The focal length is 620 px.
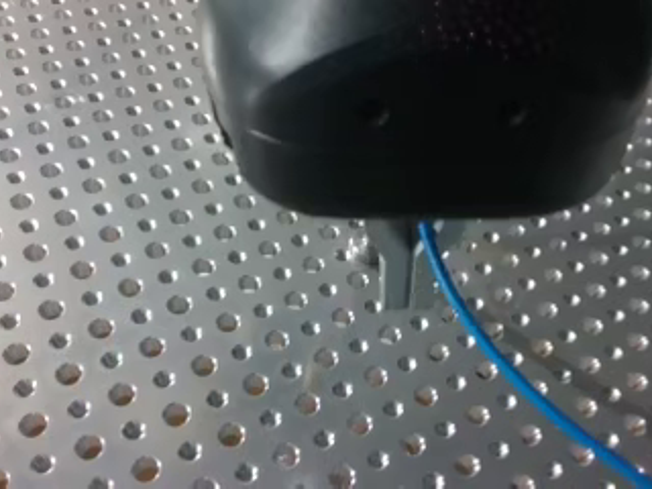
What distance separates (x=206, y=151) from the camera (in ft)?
0.968

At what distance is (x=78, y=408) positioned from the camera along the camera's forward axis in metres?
0.214

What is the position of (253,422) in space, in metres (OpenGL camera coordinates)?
(-0.025, -0.062, -0.215)

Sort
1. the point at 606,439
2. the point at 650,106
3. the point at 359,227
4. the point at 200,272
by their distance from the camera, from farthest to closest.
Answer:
the point at 650,106
the point at 359,227
the point at 200,272
the point at 606,439

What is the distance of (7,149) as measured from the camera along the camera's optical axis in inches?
11.09

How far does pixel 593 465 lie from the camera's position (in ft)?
0.718

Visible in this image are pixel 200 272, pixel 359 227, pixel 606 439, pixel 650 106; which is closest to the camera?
pixel 606 439

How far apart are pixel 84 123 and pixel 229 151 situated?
0.222ft

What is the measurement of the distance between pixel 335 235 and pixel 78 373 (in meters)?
0.116

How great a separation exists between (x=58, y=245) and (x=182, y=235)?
0.155 feet

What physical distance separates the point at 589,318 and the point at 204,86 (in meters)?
0.218

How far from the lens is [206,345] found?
0.232 metres

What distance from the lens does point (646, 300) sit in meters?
0.270

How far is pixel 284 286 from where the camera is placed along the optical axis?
0.253m

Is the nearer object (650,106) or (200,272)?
(200,272)

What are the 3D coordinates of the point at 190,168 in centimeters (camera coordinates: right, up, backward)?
(-6.2, 3.5, -29.1)

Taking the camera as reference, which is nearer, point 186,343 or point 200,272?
point 186,343

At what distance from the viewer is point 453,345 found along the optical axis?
0.244 meters

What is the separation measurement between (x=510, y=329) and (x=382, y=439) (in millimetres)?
75

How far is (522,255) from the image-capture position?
0.279 meters

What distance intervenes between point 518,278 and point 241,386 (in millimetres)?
130

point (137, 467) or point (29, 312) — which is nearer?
point (137, 467)

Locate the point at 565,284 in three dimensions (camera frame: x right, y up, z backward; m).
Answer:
(0.107, -0.018, -0.270)
